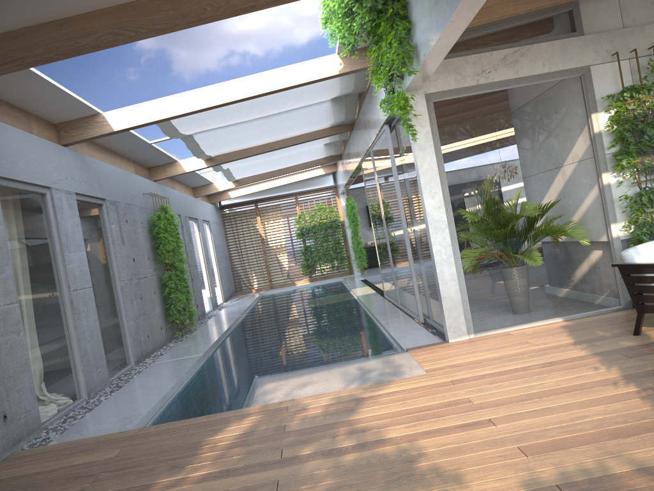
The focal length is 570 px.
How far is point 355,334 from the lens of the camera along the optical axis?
8055 mm

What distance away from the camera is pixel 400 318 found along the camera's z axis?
843 cm

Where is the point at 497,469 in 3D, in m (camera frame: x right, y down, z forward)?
(0.87, 1.15, 2.90)

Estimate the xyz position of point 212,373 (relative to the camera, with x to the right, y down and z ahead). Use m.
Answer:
(-1.43, 1.61, 7.12)

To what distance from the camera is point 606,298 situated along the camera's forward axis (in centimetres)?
615

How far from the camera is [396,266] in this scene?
9.00 m

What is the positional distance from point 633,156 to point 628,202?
0.50 metres

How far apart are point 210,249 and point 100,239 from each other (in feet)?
28.2

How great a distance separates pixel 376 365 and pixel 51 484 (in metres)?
2.99

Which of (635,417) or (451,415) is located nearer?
(635,417)

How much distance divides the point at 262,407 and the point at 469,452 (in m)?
2.17

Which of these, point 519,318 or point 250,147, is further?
point 250,147

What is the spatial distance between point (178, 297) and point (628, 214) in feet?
24.5

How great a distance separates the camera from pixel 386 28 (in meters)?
5.36

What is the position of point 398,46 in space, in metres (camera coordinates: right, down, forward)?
(0.65, -1.82, 5.18)

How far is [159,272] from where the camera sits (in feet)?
34.1

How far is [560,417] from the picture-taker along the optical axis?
3.43 metres

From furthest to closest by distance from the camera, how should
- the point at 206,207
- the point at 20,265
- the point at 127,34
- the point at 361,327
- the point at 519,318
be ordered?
the point at 206,207
the point at 361,327
the point at 519,318
the point at 20,265
the point at 127,34

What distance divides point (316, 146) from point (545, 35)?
8.34m

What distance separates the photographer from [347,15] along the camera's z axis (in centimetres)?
581

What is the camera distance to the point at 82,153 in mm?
7946

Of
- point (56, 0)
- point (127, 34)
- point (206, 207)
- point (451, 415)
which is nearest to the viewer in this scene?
point (451, 415)

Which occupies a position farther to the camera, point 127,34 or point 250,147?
point 250,147
